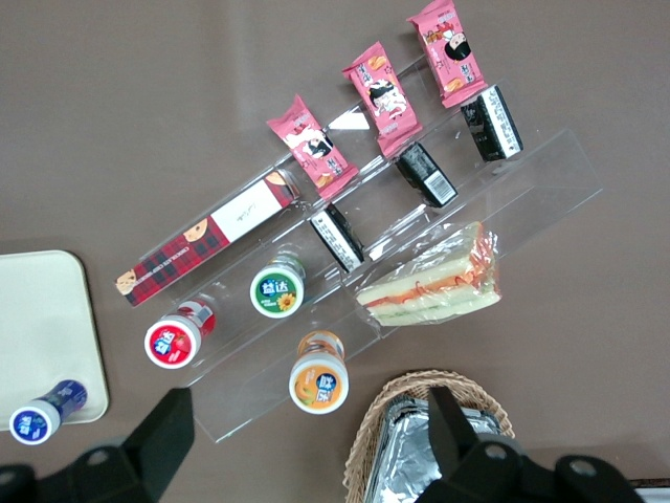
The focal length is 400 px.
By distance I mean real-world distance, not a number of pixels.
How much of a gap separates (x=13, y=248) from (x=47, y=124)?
189 millimetres

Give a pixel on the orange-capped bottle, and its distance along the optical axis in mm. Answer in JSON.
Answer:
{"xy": [317, 383], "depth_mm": 368}

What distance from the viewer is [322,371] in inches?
14.48

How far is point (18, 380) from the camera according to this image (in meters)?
0.611

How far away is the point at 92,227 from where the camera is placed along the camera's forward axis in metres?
0.579

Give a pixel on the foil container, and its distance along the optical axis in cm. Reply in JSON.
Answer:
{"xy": [409, 449], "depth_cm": 56.9}

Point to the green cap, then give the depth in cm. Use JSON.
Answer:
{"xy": [276, 289], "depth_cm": 41.8}

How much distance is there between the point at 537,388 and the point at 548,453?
4.48 inches

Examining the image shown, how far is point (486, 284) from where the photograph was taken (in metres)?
0.336

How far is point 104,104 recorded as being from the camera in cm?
55.4

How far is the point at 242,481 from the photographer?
641 millimetres

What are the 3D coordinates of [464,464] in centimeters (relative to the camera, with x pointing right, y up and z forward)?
(2.9, -4.9, 9.2)

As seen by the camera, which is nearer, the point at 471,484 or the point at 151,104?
the point at 471,484

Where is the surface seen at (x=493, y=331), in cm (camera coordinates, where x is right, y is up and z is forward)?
(23.2, -12.0, 60.6)

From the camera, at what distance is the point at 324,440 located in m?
0.630

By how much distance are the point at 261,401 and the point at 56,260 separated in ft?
1.203

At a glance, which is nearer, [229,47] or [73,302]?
[229,47]

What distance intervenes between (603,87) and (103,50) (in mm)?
690

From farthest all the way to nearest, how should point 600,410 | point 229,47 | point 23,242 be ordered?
point 600,410 → point 23,242 → point 229,47

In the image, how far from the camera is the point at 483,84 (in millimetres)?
502
